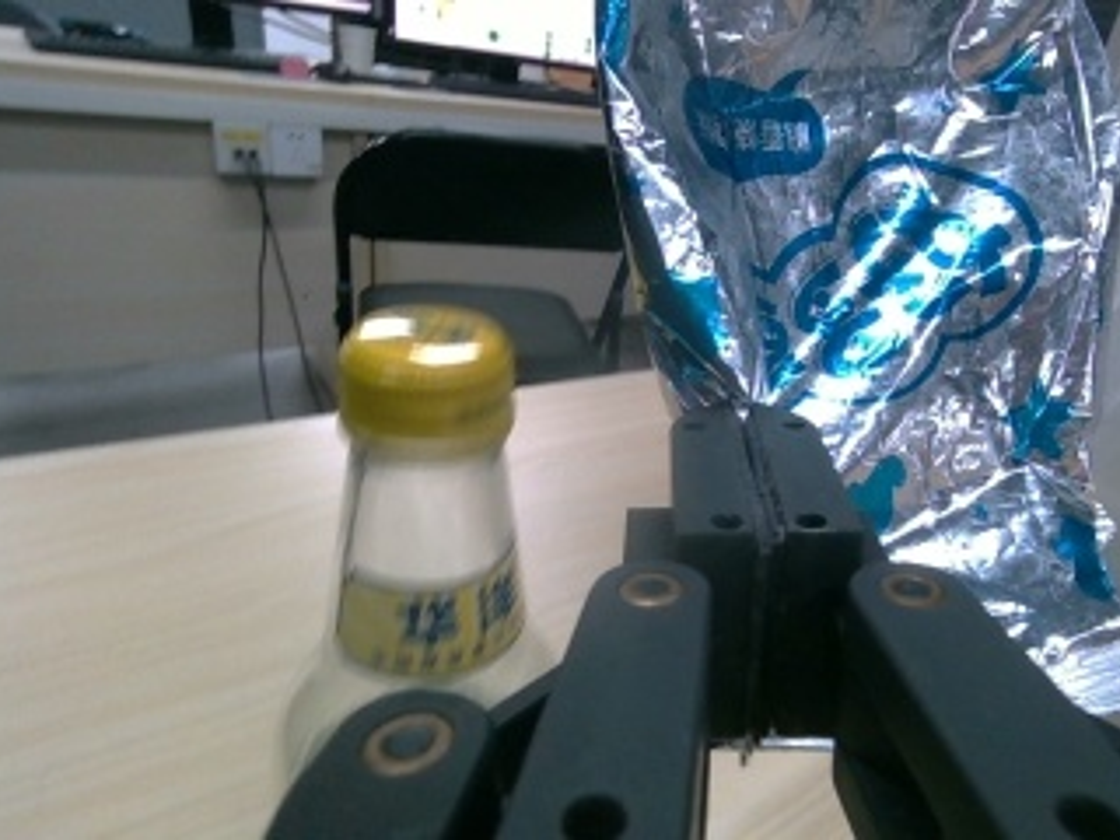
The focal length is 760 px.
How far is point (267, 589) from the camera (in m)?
0.361
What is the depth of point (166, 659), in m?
0.316
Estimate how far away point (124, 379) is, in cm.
176.3
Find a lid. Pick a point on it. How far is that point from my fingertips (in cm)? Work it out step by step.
Where the fingertips would meet: pixel (730, 470), depth ≈ 11.4 cm
Lid: pixel (425, 355), depth ≈ 11.9 cm
Forward = object depth - fingertip depth = 11.9 - 11.4 = 0.5 cm
Right of the fingertips ≈ -4.7 cm
Down from the fingertips ≈ -1.8 cm
Straight-line distance = sqrt(forward^2 + right^2 + down^2) = sqrt(0.5^2 + (-4.7)^2 + (-1.8)^2) = 5.1 cm
